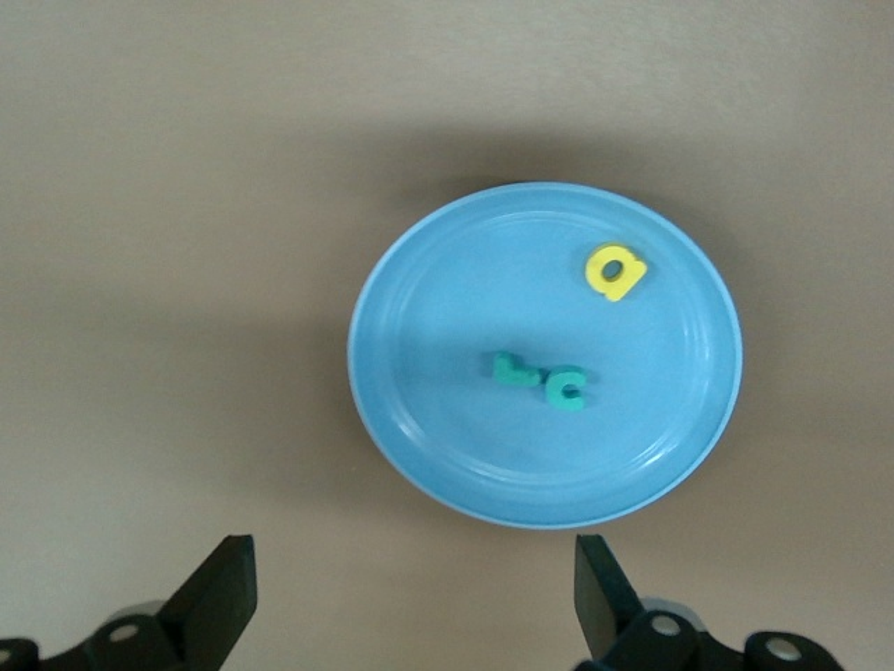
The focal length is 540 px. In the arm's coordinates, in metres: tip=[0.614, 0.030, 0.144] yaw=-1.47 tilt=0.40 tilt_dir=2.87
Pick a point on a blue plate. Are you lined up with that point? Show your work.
Blue plate: pixel (482, 280)
Spot straight below the gripper: (470, 339)
Gap right in the picture ≈ 0.006 m
Gap up in the picture ≈ 0.033 m
Picture right, in the arm's axes = (cos(yaw), sin(yaw)) = (cos(-1.47), sin(-1.47)) = (0.101, -0.995)
Picture up, in the arm's axes = (-sin(yaw), cos(yaw)) = (0.995, 0.101)
Move = gap right × picture right + gap up × picture up = 0.006 × (0.101, -0.995) + 0.033 × (0.995, 0.101) = (0.033, -0.003) m
New position = tip + move = (0.614, 0.030) + (0.033, -0.003) = (0.647, 0.027) m
Length of the move = √(0.033² + (-0.003)²) = 0.033 m
Lined up (within 0.02 m)? 0.033 ≥ 0.02, so no
